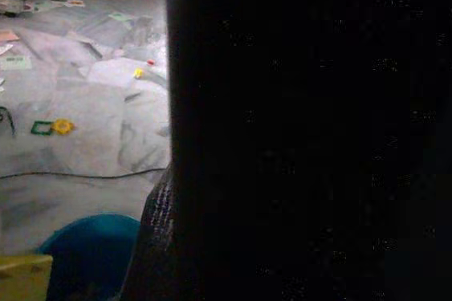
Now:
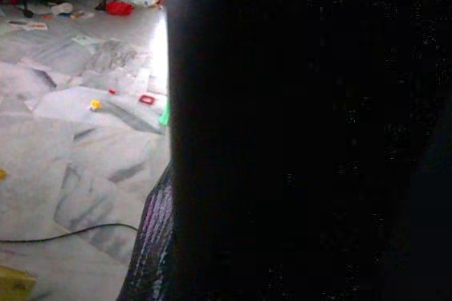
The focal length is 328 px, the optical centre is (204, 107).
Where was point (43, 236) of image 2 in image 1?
[112, 174]
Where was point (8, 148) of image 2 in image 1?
[72, 106]
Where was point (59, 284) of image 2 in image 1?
[130, 209]
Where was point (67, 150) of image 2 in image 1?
[120, 110]
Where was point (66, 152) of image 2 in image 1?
[119, 111]
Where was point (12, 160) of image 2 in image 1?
[77, 116]
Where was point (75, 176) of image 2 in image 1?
[130, 130]
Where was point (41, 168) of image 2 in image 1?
[101, 123]
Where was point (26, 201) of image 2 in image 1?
[94, 148]
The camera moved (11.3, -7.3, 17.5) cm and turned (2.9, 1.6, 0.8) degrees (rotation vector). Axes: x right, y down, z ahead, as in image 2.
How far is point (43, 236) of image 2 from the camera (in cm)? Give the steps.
In image 1: (112, 174)
Lens distortion: small
Corrected for the turn = (112, 174) rotated by (-2.9, -1.6, -0.8) degrees = (102, 194)
Parallax in x = 102 - 43 = 59 px
Pixels from centre = 102 - 204 = -102 px
Depth = (focal length × move right - pixels from centre × move ahead) / parallax = (328 × 11.3 - (-102) × 17.5) / 59 = (3706.4 - (-1785)) / 59 = 5491.4 / 59 = 93.1 cm
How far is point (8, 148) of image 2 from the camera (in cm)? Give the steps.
In image 1: (72, 106)
Lens distortion: small
Corrected for the turn = (72, 106) rotated by (-2.9, -1.6, -0.8) degrees = (61, 125)
Parallax in x = 61 - 8 = 53 px
Pixels from centre = 61 - 204 = -143 px
Depth = (focal length × move right - pixels from centre × move ahead) / parallax = (328 × 11.3 - (-143) × 17.5) / 53 = (3706.4 - (-2502.5)) / 53 = 6208.9 / 53 = 117.1 cm
